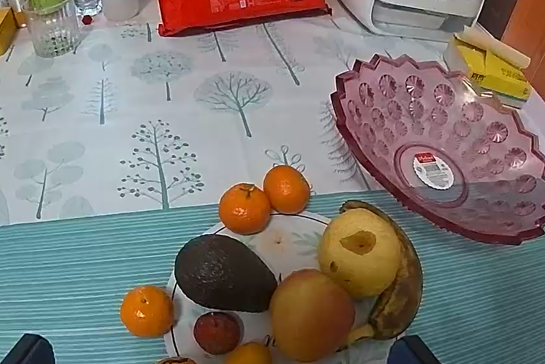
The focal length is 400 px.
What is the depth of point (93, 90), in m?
0.48
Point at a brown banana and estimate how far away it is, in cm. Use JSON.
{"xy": [404, 289], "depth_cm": 29.9}
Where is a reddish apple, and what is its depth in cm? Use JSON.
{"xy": [310, 315], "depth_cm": 25.5}
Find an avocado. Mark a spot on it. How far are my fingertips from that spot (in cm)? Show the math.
Where the fingertips would meet: at (215, 330), depth ~ 13.1 cm
Avocado: at (222, 273), depth ~ 28.8 cm
Forward = object depth - fingertip depth = 28.8 - 13.1 = 15.7 cm
Right of the fingertips ~ 0.5 cm
Down from the fingertips ~ -0.1 cm
Straight-line distance = sqrt(forward**2 + right**2 + down**2) = sqrt(15.7**2 + 0.5**2 + (-0.1)**2) = 15.7 cm
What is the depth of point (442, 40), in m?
0.60
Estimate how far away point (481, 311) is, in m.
0.32
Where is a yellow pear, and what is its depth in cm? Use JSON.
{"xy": [358, 254], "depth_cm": 29.1}
